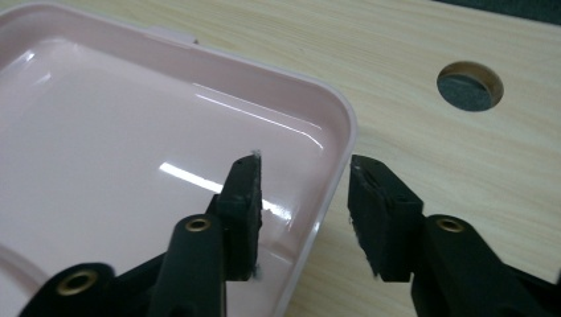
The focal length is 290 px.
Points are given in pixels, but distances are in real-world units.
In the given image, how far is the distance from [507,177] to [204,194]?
214mm

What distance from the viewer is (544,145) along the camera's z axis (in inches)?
8.17

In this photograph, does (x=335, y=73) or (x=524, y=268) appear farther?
(x=335, y=73)

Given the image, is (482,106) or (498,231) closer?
(498,231)

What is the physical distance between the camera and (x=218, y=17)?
0.292m

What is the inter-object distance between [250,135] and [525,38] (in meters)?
0.248

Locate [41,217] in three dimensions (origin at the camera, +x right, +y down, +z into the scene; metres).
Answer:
(-0.167, 0.041, 0.199)

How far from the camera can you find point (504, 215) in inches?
7.58

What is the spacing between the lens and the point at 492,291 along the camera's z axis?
0.051 meters

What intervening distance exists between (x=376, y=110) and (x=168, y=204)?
6.85 inches

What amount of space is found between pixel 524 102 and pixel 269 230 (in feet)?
0.722

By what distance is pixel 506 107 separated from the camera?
0.222 m

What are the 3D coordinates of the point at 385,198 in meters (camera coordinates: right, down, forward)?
(0.028, 0.011, 0.077)

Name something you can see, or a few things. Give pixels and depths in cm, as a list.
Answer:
- pink lid [134, 132]: 22.0 cm
- counter [429, 151]: 21.5 cm

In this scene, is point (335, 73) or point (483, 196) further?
point (335, 73)

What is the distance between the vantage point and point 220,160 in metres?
0.209

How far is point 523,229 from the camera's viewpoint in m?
0.188

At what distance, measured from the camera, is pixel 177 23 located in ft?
0.971
